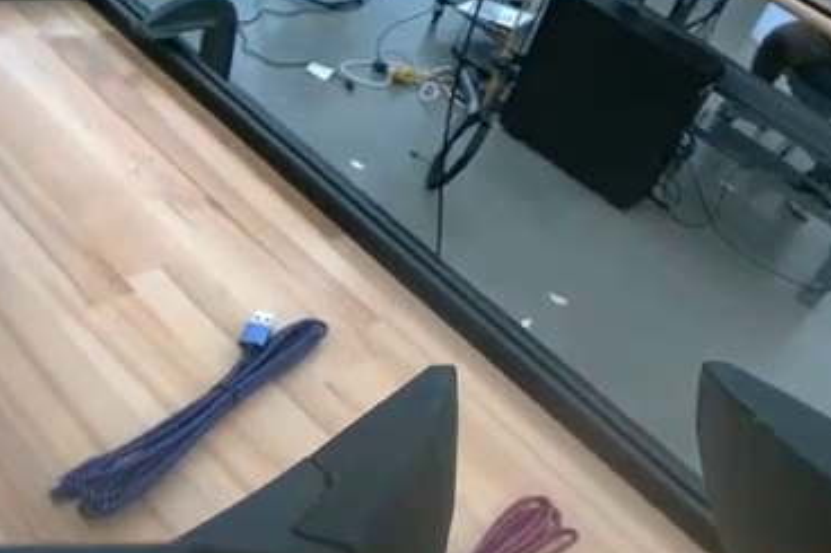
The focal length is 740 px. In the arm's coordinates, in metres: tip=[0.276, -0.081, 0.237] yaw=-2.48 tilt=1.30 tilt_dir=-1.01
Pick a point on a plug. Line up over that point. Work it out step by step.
Plug: at (258, 328)
Spot straight below the gripper: below the image
Offset right in the image ≈ -0.077 m
Offset up in the image ≈ 0.245 m
Image right, in the arm's axes = (cos(yaw), sin(yaw)) = (cos(-2.48), sin(-2.48)) = (-0.789, -0.614)
Image up, in the arm's axes = (-sin(yaw), cos(yaw)) = (0.614, -0.789)
Move = offset right × image right + offset up × image up = -0.077 × (-0.789, -0.614) + 0.245 × (0.614, -0.789) = (0.211, -0.146) m
Goal = tip + move = (0.276, -0.081) + (0.211, -0.146) = (0.487, -0.227) m
Distance to move = √(0.211² + (-0.146)²) = 0.257 m
Lined up before the move (within 0.02 m)? 0.257 ≥ 0.02, so no
